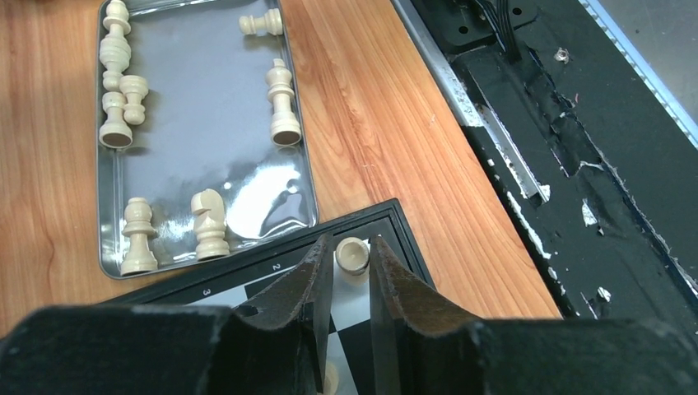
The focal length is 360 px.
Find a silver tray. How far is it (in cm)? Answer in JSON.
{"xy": [202, 147], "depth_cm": 21.6}
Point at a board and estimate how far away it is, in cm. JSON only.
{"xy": [221, 284], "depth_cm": 17.3}
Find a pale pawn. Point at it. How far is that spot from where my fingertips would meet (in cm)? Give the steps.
Where the fingertips would meet: at (352, 242), depth ≈ 14.9 cm
Pale pawn: at (132, 84), depth ≈ 21.3 cm
Ahead = object depth − fingertip depth = 21.3 − 14.9 = 6.4 cm
Right of the fingertips ≈ -13.4 cm
Down from the fingertips ≈ -8.8 cm
Total distance = √(ahead² + right² + down²) = √(6.4² + (-13.4)² + (-8.8)²) = 17.3 cm
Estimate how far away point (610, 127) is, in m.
0.215
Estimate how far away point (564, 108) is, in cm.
22.0
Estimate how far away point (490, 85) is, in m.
0.230
